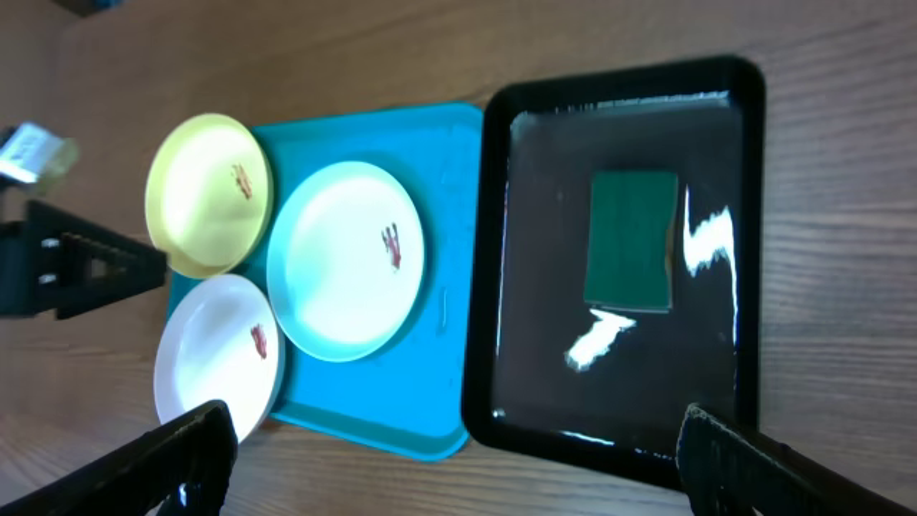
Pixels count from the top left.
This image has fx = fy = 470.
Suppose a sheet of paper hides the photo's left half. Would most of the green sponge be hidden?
no

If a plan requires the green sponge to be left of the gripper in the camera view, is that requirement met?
no

